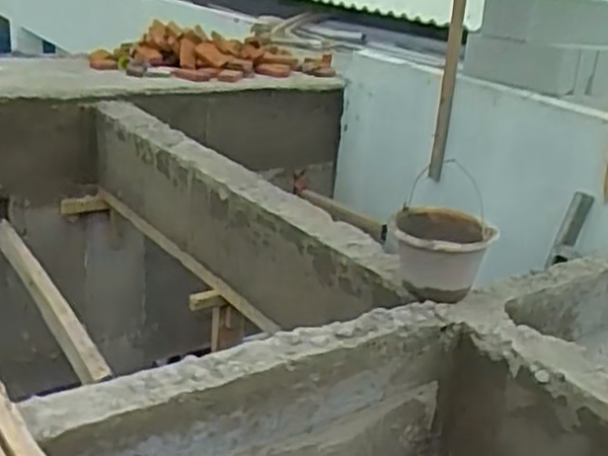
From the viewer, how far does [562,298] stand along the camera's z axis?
1.782 meters

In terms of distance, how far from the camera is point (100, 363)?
208.2 centimetres

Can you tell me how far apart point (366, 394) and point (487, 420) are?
27.0 cm

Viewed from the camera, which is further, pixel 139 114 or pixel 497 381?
pixel 139 114

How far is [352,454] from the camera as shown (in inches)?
59.89

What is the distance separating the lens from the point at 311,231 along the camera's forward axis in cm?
200.0

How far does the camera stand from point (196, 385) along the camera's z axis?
126.3 centimetres

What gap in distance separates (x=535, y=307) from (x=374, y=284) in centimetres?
38.7

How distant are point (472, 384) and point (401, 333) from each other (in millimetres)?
207

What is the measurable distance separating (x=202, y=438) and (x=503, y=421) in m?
0.627

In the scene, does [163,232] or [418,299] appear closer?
[418,299]

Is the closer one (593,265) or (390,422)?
(390,422)

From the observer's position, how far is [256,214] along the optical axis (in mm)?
2195

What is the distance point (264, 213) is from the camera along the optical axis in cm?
215.0

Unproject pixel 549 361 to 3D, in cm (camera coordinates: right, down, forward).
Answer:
(48.3, 26.3, 144.1)

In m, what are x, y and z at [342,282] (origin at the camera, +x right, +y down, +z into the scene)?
(0.096, 0.138, 1.866)

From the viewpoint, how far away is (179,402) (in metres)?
1.231

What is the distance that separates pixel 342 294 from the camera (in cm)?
188.3

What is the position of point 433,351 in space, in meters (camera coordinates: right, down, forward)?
(0.278, 0.265, 1.573)

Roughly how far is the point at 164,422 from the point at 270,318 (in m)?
0.971

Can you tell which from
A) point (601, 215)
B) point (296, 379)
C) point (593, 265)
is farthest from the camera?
point (601, 215)

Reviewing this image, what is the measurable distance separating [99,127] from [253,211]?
95.7 cm

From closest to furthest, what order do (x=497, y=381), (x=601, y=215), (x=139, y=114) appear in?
(x=497, y=381) → (x=601, y=215) → (x=139, y=114)
